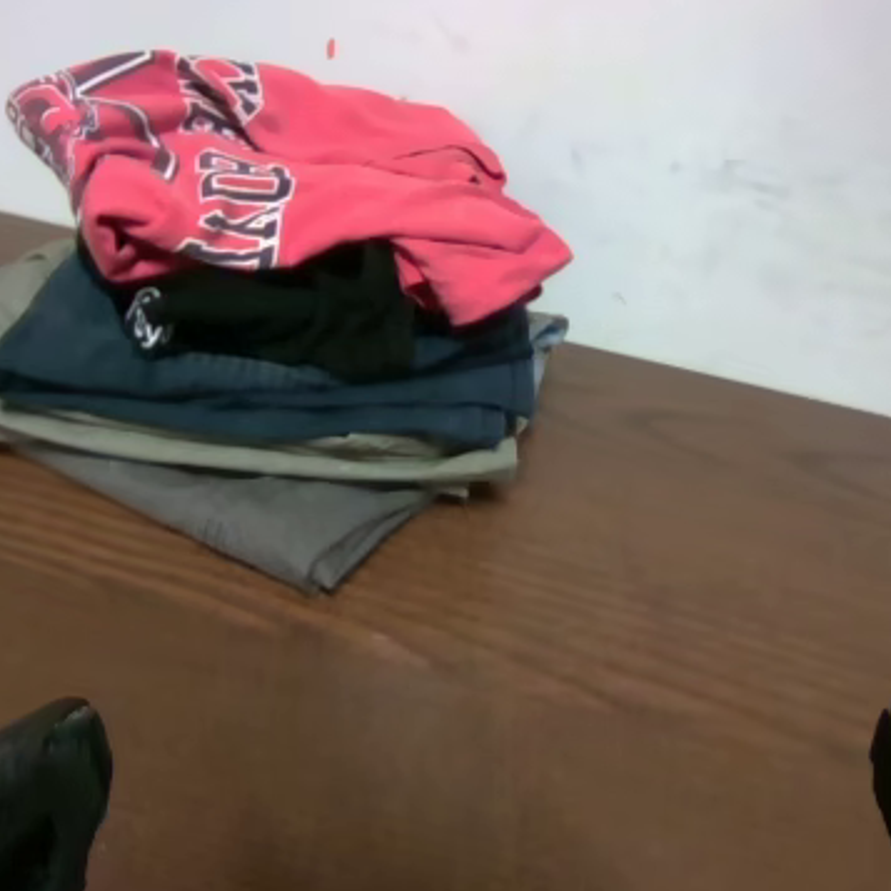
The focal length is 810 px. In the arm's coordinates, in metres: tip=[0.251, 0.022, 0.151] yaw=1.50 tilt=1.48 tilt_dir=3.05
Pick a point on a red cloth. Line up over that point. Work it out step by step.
Red cloth: pixel (235, 165)
Going straight down, the gripper lands: below the picture
Error right in the picture ≈ -0.113 m
Error up in the picture ≈ 0.312 m
Picture right, in the arm's axes = (cos(yaw), sin(yaw)) = (cos(1.50), sin(1.50)) = (0.071, 0.997)
Picture up, in the arm's axes = (-sin(yaw), cos(yaw)) = (-0.997, 0.071)
Move = error right * picture right + error up * picture up = -0.113 * (0.071, 0.997) + 0.312 * (-0.997, 0.071) = (-0.319, -0.091) m
Goal = tip + move = (0.251, 0.022) + (-0.319, -0.091) = (-0.068, -0.069) m
Length of the move = sqrt((-0.319)^2 + (-0.091)^2) = 0.332 m
Already lined up (within 0.02 m)? 0.332 >= 0.02, so no
